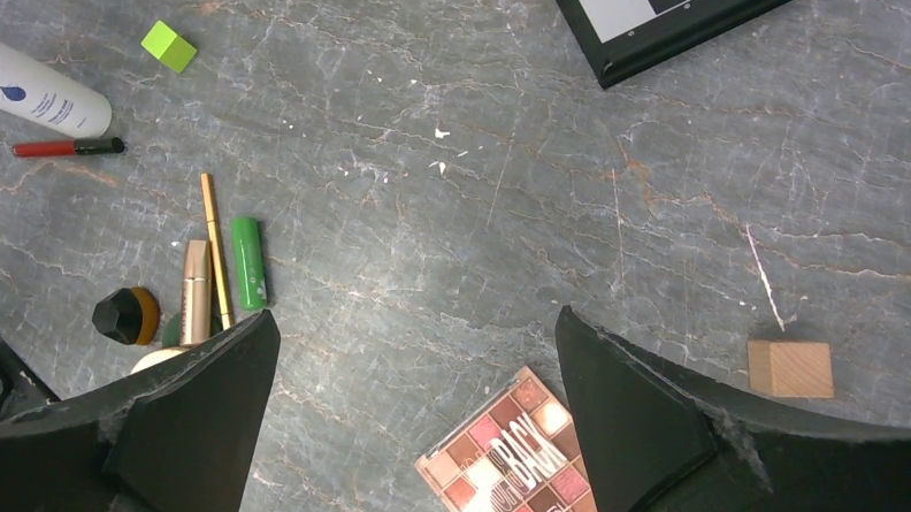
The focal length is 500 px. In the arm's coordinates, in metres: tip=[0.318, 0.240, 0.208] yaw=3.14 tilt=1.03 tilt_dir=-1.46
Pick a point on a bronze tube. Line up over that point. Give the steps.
Bronze tube: at (197, 290)
Spot straight below the gripper: (473, 328)
Error right in the image ≈ -0.202 m
Error up in the image ≈ 0.029 m
Image right, in the arm's axes = (cos(yaw), sin(yaw)) = (cos(3.14), sin(3.14)) = (-1.000, 0.002)
Image up, in the arm's axes = (-sin(yaw), cos(yaw)) = (-0.002, -1.000)
Move = error right × image right + error up × image up = -0.202 × (-1.000, 0.002) + 0.029 × (-0.002, -1.000) = (0.202, -0.029) m
New position = tip + move = (0.318, 0.240) + (0.202, -0.029) = (0.520, 0.211) m
Length of the move = √(0.202² + (-0.029)²) = 0.204 m
Lined up before moving (within 0.02 m)? 0.204 ≥ 0.02, so no
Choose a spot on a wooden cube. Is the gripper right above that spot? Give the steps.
Wooden cube: at (789, 369)
Spot straight below the gripper: (473, 328)
Error right in the image ≈ 0.179 m
Error up in the image ≈ -0.024 m
Image right, in the arm's axes = (cos(yaw), sin(yaw)) = (cos(3.14), sin(3.14)) = (-1.000, 0.002)
Image up, in the arm's axes = (-sin(yaw), cos(yaw)) = (-0.002, -1.000)
Move = error right × image right + error up × image up = 0.179 × (-1.000, 0.002) + (-0.024) × (-0.002, -1.000) = (-0.179, 0.024) m
New position = tip + move = (0.318, 0.240) + (-0.179, 0.024) = (0.139, 0.264) m
Length of the move = √((-0.179)² + 0.024²) = 0.181 m
Lined up (within 0.02 m)? 0.181 ≥ 0.02, so no
